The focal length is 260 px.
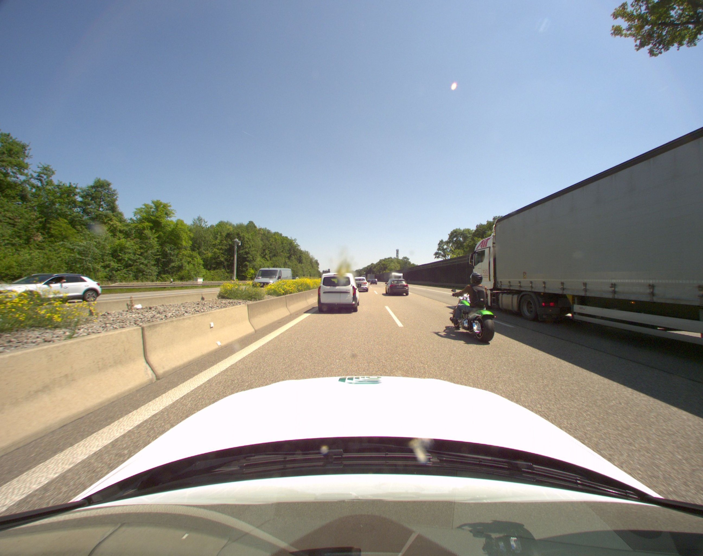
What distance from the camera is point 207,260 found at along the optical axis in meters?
55.7

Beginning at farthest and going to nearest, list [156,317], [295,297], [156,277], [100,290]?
[156,277], [100,290], [295,297], [156,317]

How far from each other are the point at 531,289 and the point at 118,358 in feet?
35.3

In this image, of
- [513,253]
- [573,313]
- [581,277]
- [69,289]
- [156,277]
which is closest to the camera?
[581,277]

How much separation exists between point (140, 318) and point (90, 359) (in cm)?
246

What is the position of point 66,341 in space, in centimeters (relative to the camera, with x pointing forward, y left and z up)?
(357, 394, -87)

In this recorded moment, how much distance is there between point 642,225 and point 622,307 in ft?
7.20

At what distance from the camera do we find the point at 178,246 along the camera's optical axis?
149ft

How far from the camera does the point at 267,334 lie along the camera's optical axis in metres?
7.41

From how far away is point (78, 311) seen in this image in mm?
4581

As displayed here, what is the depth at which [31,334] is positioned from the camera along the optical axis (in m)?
3.73

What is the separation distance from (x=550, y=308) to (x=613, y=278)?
2.54m

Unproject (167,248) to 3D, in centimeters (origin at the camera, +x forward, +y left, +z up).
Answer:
(4192, 3009, 440)

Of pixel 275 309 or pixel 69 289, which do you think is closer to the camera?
pixel 275 309

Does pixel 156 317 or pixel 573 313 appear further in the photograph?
pixel 573 313

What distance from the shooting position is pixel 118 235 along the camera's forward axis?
38090mm

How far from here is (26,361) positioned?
2.59 meters

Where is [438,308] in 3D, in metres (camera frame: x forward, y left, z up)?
(13.24, -4.12, -1.59)

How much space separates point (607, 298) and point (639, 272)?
5.12 ft

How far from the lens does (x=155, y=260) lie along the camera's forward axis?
144 ft

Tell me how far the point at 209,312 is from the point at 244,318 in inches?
52.7

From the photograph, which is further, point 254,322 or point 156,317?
point 254,322

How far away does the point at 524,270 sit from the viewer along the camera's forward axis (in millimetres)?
9437
